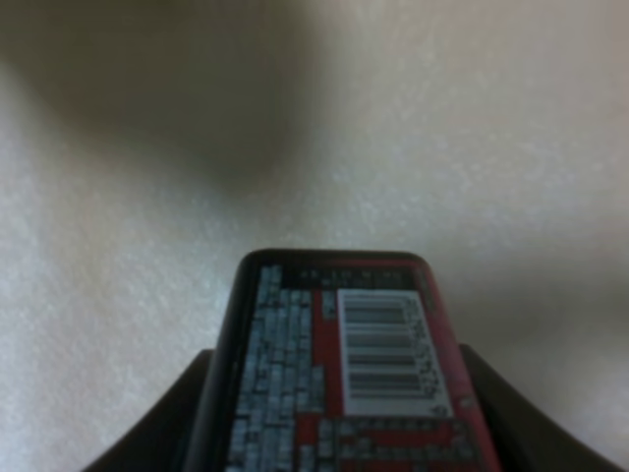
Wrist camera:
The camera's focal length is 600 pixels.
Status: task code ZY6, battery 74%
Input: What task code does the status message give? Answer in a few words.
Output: Task code ZY6
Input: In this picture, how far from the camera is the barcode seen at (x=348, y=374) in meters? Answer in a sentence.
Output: Its depth is about 0.088m.
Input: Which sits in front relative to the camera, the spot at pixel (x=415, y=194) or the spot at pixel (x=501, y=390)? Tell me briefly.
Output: Closer: the spot at pixel (x=501, y=390)
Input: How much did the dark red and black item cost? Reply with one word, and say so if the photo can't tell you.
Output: Unknown
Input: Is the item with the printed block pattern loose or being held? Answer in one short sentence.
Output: It appears to be held between the gripper's fingers.
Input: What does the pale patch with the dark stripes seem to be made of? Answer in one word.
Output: Paper
